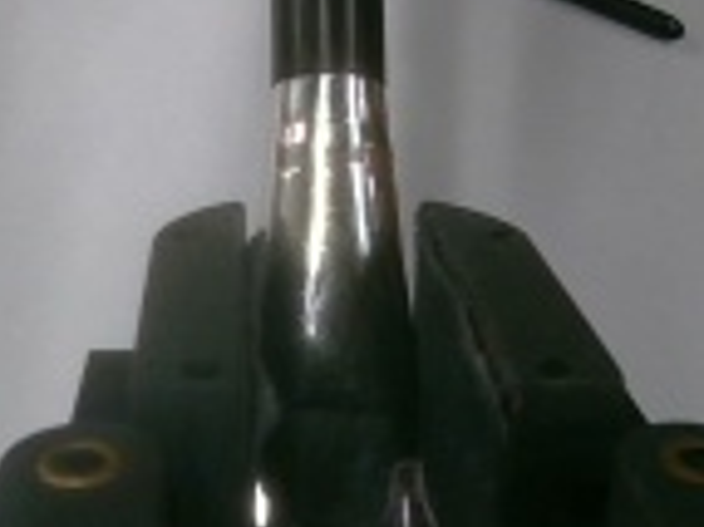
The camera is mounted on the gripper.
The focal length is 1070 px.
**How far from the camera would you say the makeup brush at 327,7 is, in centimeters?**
8.6 centimeters

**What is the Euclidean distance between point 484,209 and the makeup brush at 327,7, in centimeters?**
14.6 centimeters

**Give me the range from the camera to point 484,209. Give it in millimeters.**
228 millimeters

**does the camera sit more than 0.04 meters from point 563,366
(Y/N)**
Y

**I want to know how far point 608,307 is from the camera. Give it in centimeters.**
22.3 centimeters

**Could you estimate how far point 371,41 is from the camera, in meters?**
0.087 meters

